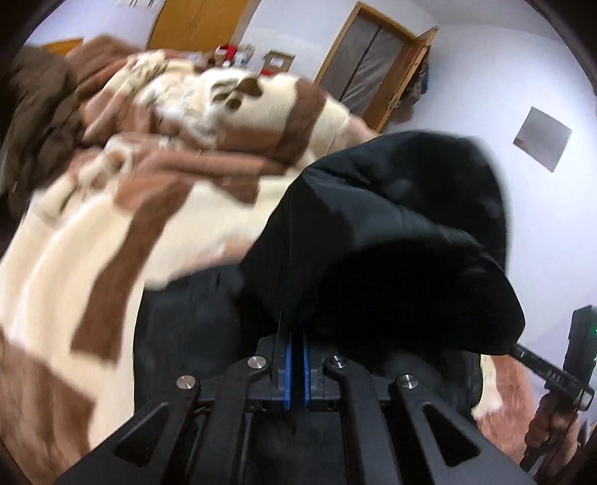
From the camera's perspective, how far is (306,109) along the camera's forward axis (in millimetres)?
413

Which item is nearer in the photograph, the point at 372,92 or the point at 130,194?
the point at 130,194

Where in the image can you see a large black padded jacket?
[396,209]

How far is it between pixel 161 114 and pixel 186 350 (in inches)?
19.56

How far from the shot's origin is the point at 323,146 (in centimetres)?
47.5

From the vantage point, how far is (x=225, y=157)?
0.435m

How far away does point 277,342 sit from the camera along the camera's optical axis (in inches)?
3.48

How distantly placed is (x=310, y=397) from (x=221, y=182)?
1.351 feet

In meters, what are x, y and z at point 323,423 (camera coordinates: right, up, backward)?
(0.021, -0.124, -0.137)

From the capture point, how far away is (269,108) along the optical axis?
1.310 ft

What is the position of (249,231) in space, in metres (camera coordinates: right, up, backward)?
(-0.072, 0.039, -0.360)

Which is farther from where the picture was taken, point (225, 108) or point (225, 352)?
point (225, 108)

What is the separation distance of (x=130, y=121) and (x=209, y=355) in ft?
1.809

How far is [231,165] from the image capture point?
43.0cm

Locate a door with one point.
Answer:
(373, 63)

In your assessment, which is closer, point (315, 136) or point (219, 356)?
point (219, 356)

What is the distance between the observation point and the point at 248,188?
42.0 centimetres

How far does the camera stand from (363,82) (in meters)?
2.023

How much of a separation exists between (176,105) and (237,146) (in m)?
0.185
